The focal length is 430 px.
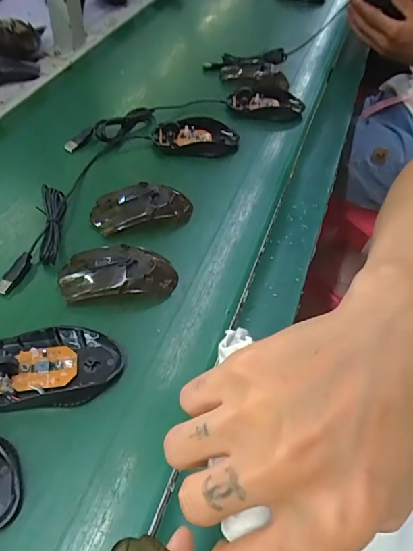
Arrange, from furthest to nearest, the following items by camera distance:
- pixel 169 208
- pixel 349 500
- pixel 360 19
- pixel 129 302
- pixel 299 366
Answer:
pixel 360 19, pixel 169 208, pixel 129 302, pixel 299 366, pixel 349 500

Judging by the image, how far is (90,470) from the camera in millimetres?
315

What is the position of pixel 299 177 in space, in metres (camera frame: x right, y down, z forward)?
(0.121, -0.128, 0.558)

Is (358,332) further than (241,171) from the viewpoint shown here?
No

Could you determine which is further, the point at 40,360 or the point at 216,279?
the point at 216,279

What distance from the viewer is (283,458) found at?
0.14m

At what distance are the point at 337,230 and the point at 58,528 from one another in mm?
1316

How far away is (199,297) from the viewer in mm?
419

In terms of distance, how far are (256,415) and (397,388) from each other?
0.166ft

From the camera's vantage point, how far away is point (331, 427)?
14.5cm

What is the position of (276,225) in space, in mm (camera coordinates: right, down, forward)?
(80, -57, 489)

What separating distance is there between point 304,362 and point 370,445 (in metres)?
0.04

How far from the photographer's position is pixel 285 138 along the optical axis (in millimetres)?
597

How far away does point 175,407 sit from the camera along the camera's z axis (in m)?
0.35

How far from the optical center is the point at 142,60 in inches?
32.66

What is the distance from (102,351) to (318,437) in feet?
0.84

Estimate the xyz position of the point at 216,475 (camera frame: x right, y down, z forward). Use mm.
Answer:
(4, 75, 161)

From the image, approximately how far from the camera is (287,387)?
15.8 centimetres

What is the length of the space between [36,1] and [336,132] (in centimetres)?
63.0

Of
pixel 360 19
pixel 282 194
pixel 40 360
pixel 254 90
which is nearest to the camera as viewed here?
pixel 40 360

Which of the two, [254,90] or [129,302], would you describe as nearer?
[129,302]

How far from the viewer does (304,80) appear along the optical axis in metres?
0.70

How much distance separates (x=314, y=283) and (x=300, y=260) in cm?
73.3
